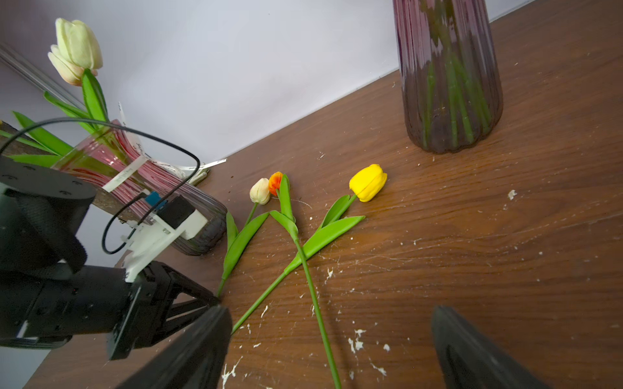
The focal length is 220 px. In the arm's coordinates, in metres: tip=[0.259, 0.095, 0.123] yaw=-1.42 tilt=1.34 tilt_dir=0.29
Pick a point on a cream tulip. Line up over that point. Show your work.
Cream tulip: at (260, 190)
Going straight down, the gripper lands at: (399, 375)
Offset right in the picture ~ -0.169 m
Offset up in the picture ~ 0.253 m
Picture right, in the arm's axes = (cos(yaw), sin(yaw)) = (cos(-1.42), sin(-1.42)) = (0.150, -0.989)
Picture up, in the arm's axes = (-sin(yaw), cos(yaw)) = (0.989, 0.150)
Move = offset right * picture right + offset up * picture up = -0.169 * (0.150, -0.989) + 0.253 * (0.989, 0.150) = (0.225, 0.205) m
Goal = tip + move = (0.259, 0.095) + (0.225, 0.205) = (0.484, 0.300) m
Distance to move = sqrt(0.225**2 + 0.205**2) = 0.304 m
Lined up before the move (within 0.02 m)? 0.304 >= 0.02, so no
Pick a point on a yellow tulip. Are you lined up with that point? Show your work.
Yellow tulip: at (367, 182)
Going straight down, the gripper lands at: (399, 375)
Offset right in the picture ~ 0.016 m (measured in the arm's xy plane; from this camera angle, the point appears left of the landing spot)
Offset up in the picture ~ 0.164 m
Picture right, in the arm's axes = (cos(yaw), sin(yaw)) = (cos(-1.42), sin(-1.42)) = (0.150, -0.989)
Picture up, in the arm's axes = (-sin(yaw), cos(yaw)) = (0.989, 0.150)
Move = offset right * picture right + offset up * picture up = 0.016 * (0.150, -0.989) + 0.164 * (0.989, 0.150) = (0.165, 0.009) m
Goal = tip + move = (0.259, 0.095) + (0.165, 0.009) = (0.424, 0.104) m
Distance to move = sqrt(0.165**2 + 0.009**2) = 0.165 m
Lined up (within 0.02 m)? 0.165 >= 0.02, so no
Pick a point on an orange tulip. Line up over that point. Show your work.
Orange tulip: at (276, 180)
Going straight down, the gripper lands at: (399, 375)
Offset right in the picture ~ -0.135 m
Offset up in the picture ~ 0.260 m
Picture right, in the arm's axes = (cos(yaw), sin(yaw)) = (cos(-1.42), sin(-1.42)) = (0.150, -0.989)
Picture up, in the arm's axes = (-sin(yaw), cos(yaw)) = (0.989, 0.150)
Move = offset right * picture right + offset up * picture up = -0.135 * (0.150, -0.989) + 0.260 * (0.989, 0.150) = (0.237, 0.173) m
Goal = tip + move = (0.259, 0.095) + (0.237, 0.173) = (0.496, 0.268) m
Distance to move = sqrt(0.237**2 + 0.173**2) = 0.293 m
Lined up before the move (within 0.02 m)? 0.293 >= 0.02, so no
